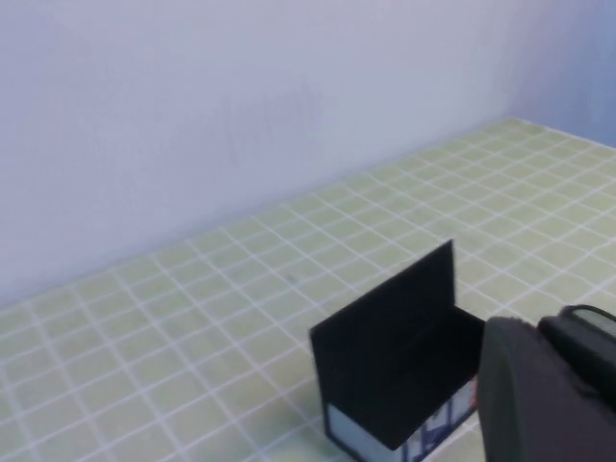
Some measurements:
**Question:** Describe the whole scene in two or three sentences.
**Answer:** A box with a black inside and a raised black flap sits on a pale surface marked with a grid of lines. Behind it is a plain, pale bluish wall. Part of a dark gripper shows at the lower right corner.

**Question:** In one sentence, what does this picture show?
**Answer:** It shows an open box with a black interior on a pale, grid-lined surface, with a dark gripper reaching in from the lower right.

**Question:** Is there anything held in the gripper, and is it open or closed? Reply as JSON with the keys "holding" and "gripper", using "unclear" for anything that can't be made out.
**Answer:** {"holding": "unclear", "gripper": "unclear"}

**Question:** Give me the depth of pixel <75, 416>. Round it.
**Answer:** 50 centimeters

**Question:** When you look at this picture and think about how far things are from the camera, which would you say is nearer, pixel <523, 229> or pixel <415, 179>?
**Answer:** Pixel <523, 229>

**Question:** For the pale wall seen at <241, 115> and the case seen at <385, 361>, how much farther from the camera is the first? Round it.
**Answer:** 24 centimeters

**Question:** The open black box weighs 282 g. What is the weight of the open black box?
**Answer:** 282 g

